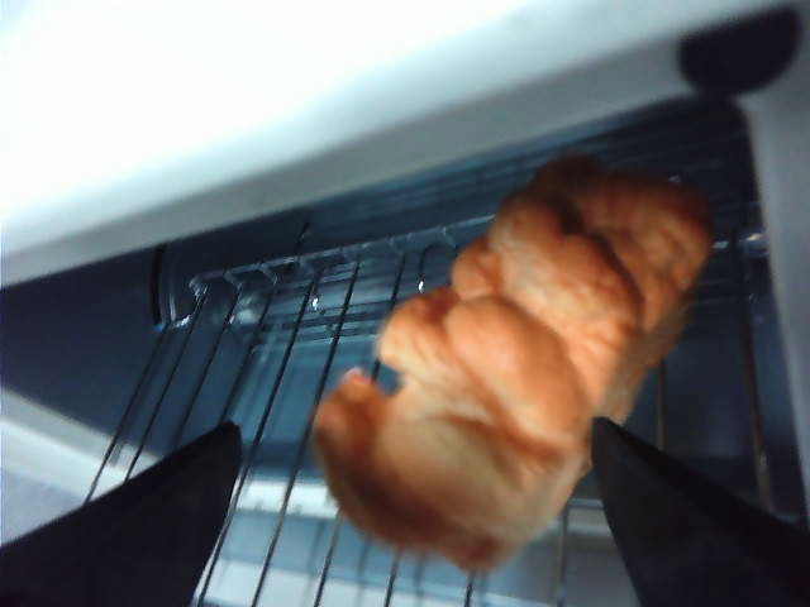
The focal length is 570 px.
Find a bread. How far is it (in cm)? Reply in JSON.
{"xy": [532, 367], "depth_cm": 11.3}
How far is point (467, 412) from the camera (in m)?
0.121
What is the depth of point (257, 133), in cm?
7.1
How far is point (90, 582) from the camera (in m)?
0.075
